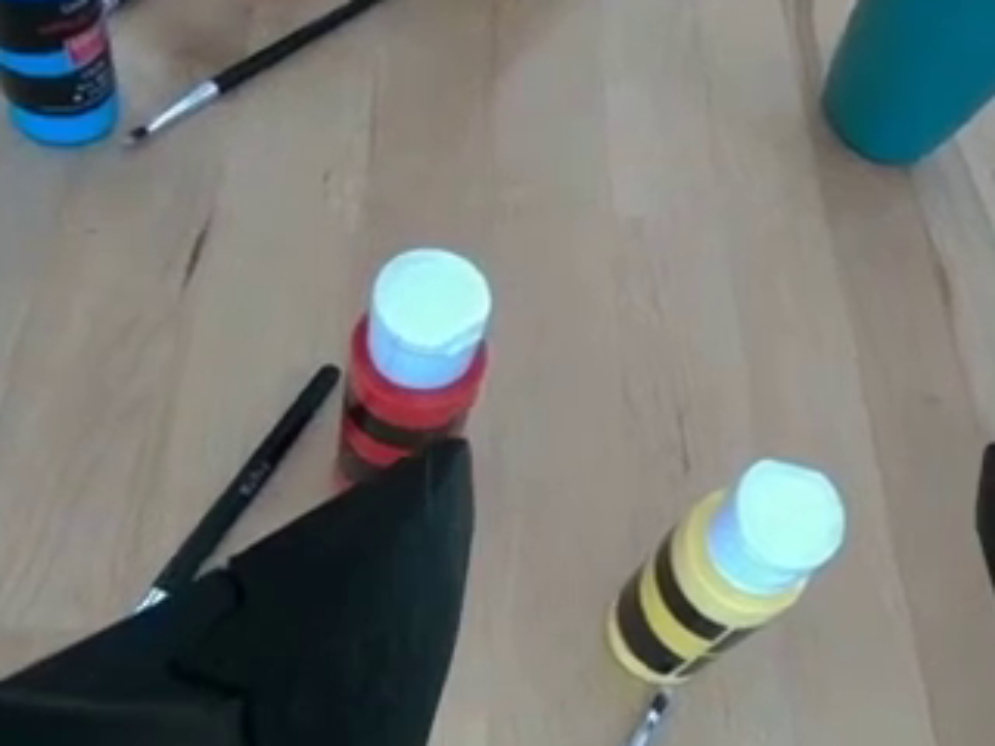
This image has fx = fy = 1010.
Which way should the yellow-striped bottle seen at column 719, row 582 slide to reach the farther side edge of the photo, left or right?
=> Left
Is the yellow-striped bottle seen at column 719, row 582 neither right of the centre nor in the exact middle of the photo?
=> No
